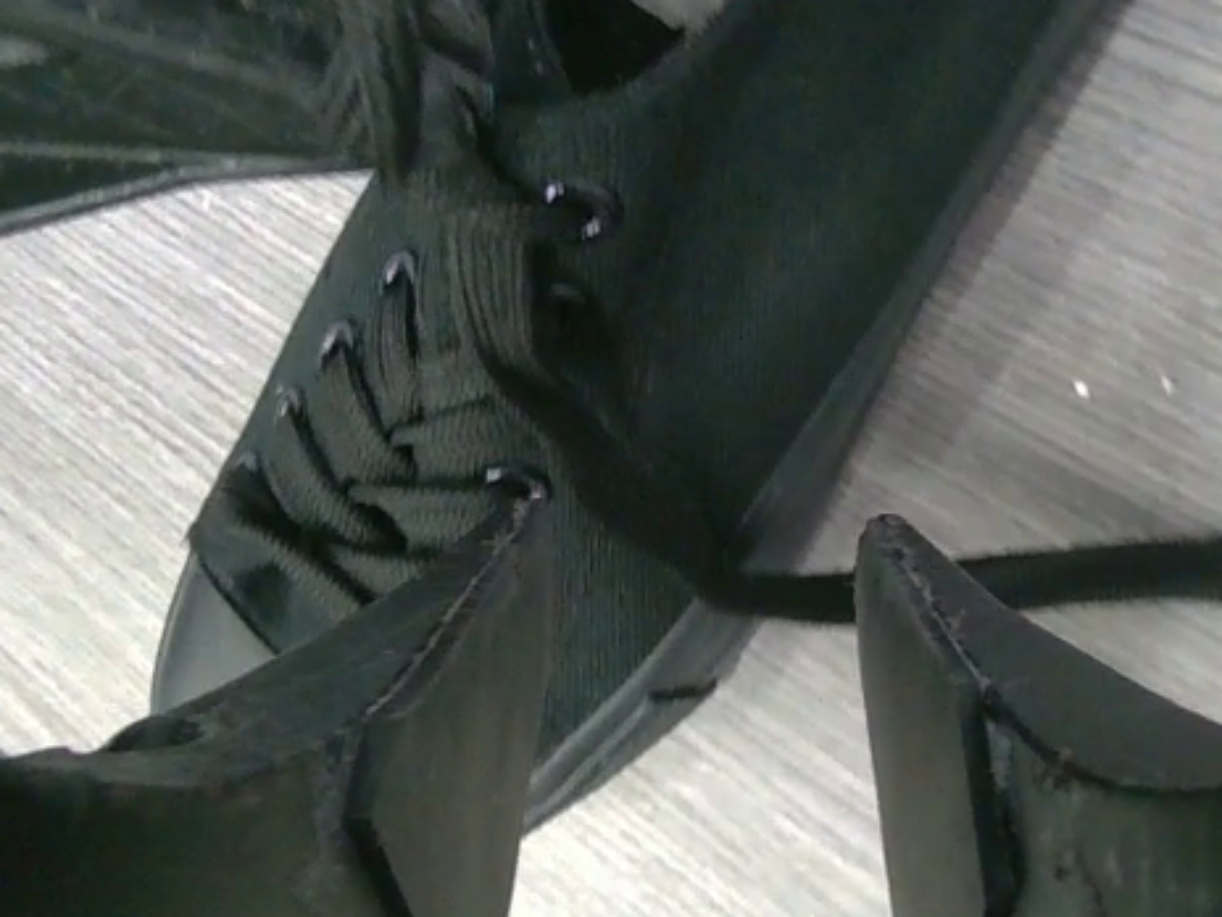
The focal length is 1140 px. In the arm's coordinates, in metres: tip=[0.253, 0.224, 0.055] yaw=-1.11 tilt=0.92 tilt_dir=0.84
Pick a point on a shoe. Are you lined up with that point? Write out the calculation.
Shoe: pixel (620, 291)
Where the gripper would land, going straight down: (731, 525)
Gap right in the image ≈ -0.006 m
Gap up in the image ≈ 0.031 m
Image right, in the arm's axes = (cos(yaw), sin(yaw)) = (cos(-1.11), sin(-1.11)) = (0.445, -0.896)
Image up, in the arm's axes = (-sin(yaw), cos(yaw)) = (0.896, 0.445)
Move = gap right × image right + gap up × image up = -0.006 × (0.445, -0.896) + 0.031 × (0.896, 0.445) = (0.025, 0.019) m
Target = tip + move = (0.253, 0.224) + (0.025, 0.019) = (0.278, 0.243) m
Distance to move = √(0.025² + 0.019²) = 0.031 m
Lined up (within 0.02 m)? 0.031 ≥ 0.02, so no
